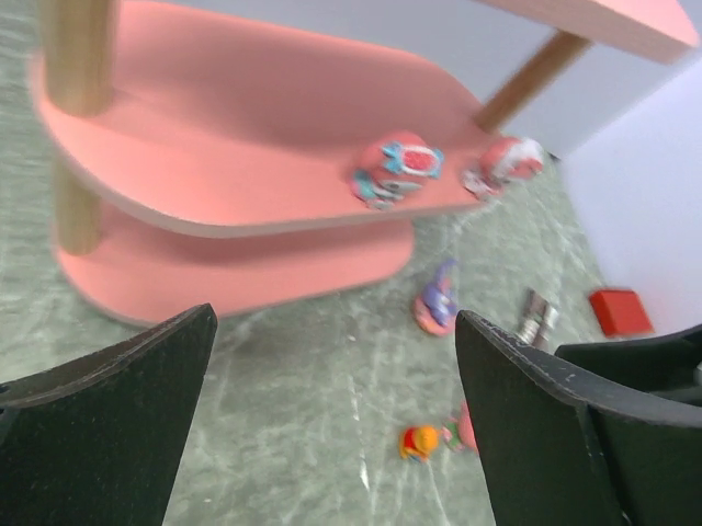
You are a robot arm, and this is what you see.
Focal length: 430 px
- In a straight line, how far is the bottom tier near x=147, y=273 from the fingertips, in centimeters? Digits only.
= 28.0
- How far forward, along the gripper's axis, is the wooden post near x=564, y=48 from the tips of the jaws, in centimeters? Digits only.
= 28.0
